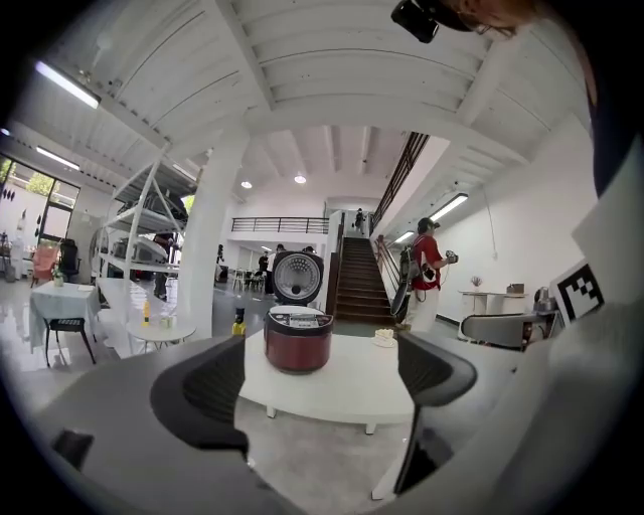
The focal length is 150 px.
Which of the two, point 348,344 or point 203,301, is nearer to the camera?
point 348,344

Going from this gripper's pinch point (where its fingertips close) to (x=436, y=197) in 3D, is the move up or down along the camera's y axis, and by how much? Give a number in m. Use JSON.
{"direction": "up", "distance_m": 1.314}

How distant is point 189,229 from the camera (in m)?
1.043

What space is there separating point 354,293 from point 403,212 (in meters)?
2.154

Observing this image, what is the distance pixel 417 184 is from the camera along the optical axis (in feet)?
6.935

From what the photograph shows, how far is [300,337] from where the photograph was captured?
405 mm

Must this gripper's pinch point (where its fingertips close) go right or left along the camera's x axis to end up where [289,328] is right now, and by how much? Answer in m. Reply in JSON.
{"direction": "left", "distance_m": 0.105}

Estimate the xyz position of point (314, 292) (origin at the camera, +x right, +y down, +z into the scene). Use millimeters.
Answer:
(-44, 179, 785)

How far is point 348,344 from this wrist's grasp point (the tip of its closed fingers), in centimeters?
77.2

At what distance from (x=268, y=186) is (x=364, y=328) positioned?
802.7 centimetres

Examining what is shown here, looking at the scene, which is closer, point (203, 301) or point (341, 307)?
point (203, 301)

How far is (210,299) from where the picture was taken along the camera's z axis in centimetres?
116.7

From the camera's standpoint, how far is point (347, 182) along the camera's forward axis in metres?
6.979

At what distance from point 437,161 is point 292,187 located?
23.271 ft

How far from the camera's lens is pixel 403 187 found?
2.755 m

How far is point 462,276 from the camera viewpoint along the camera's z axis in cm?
240.9

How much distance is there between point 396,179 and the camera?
3431 mm

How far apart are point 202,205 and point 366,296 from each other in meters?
3.400

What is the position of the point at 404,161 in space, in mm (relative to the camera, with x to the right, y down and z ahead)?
(1877, -2249, 2901)

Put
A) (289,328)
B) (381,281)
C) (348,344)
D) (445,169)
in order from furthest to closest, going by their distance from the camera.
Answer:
(381,281)
(445,169)
(348,344)
(289,328)

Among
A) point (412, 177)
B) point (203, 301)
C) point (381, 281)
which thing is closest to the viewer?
point (203, 301)

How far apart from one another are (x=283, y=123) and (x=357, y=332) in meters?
2.999

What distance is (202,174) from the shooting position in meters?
1.112

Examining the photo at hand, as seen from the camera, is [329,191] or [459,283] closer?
[459,283]

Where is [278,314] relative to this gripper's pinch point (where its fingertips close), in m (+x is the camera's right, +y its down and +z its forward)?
(-0.153, 0.129, 0.355)

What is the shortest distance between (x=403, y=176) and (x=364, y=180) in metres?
4.289

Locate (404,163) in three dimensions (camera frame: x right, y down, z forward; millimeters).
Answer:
(1860, -2182, 2890)
